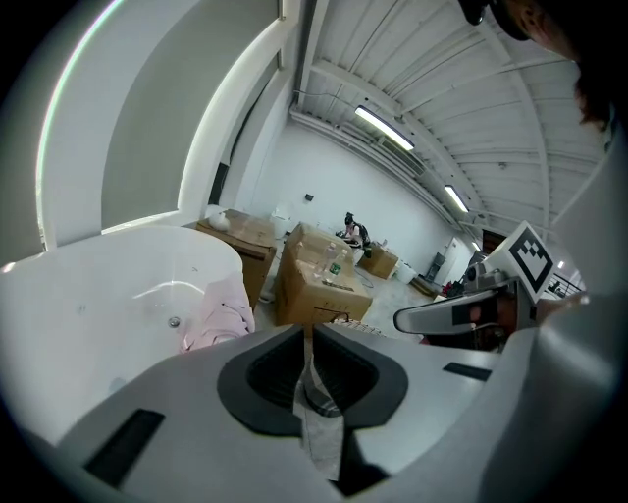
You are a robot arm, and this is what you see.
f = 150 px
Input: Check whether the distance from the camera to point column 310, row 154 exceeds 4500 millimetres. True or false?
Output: False.
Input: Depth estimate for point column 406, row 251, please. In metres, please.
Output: Roughly 4.112 metres.
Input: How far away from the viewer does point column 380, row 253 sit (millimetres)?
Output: Roughly 3206 millimetres.
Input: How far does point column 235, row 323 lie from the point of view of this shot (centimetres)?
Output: Roughly 28.5 centimetres.
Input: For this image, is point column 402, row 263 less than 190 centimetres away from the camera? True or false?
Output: False.
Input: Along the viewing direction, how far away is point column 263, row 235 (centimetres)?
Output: Roughly 100.9 centimetres.
